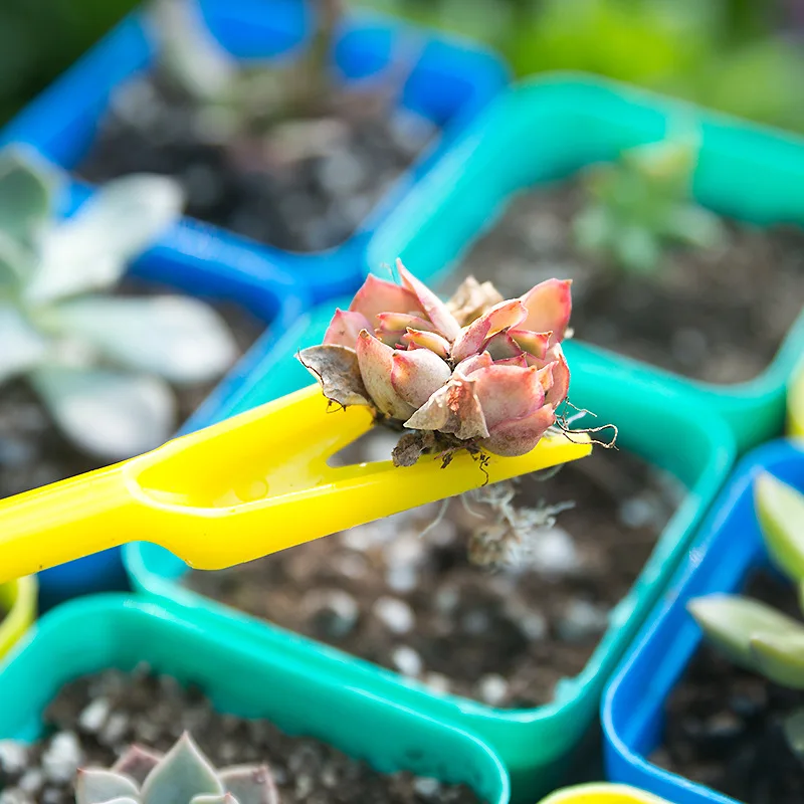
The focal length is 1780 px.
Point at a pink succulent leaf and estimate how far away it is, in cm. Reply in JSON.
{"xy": [380, 376], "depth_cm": 22.5}
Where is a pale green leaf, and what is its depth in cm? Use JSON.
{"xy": [153, 334], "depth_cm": 30.5}
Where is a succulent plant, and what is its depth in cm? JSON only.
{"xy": [449, 363], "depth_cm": 22.8}
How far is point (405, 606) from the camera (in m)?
0.29
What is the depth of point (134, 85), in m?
0.39
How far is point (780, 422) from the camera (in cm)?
31.7
